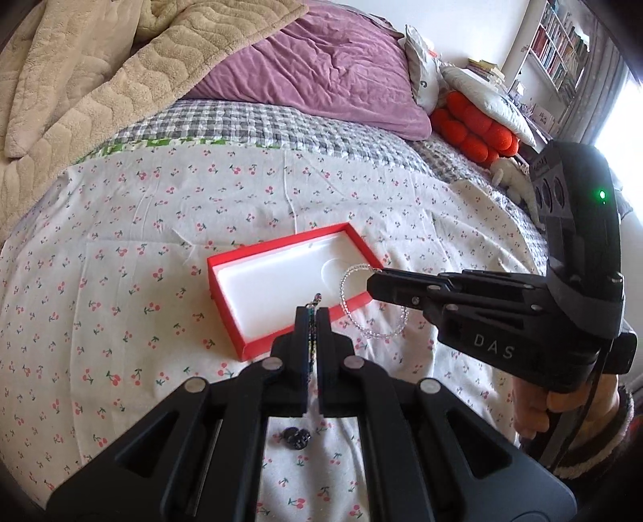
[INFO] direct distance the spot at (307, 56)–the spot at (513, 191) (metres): 0.832
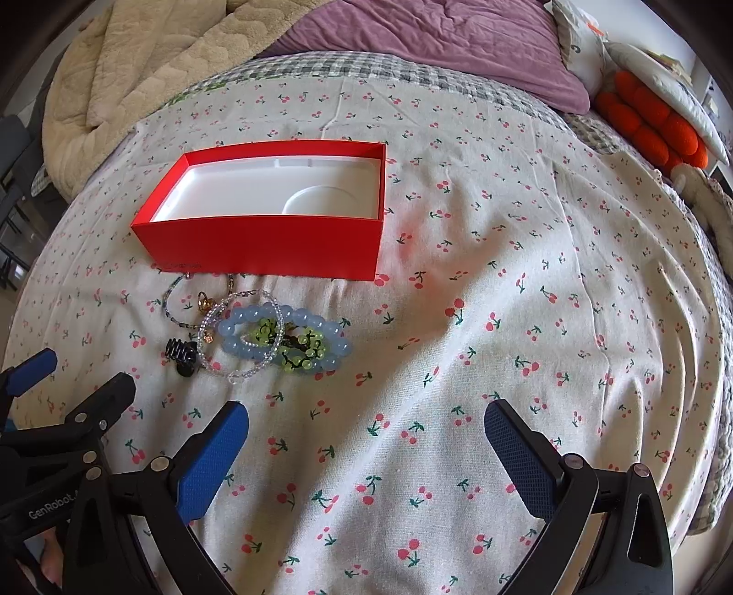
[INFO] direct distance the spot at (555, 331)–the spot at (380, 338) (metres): 0.135
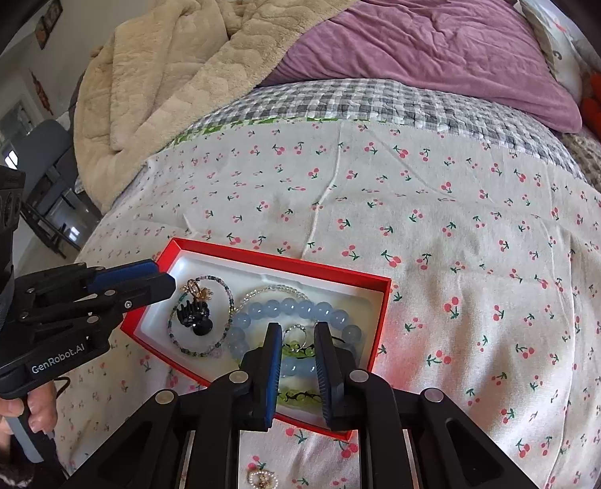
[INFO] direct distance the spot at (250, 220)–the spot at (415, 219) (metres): 0.164
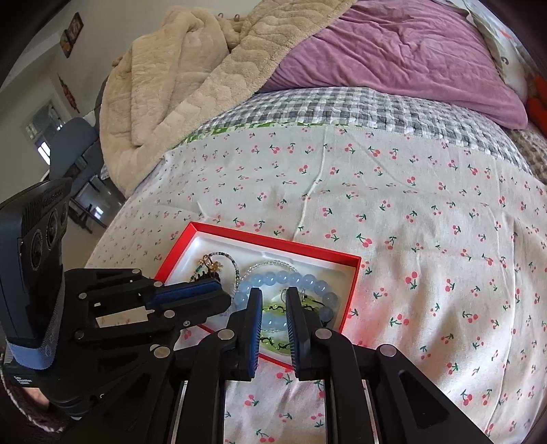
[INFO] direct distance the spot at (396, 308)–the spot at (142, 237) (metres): 0.386
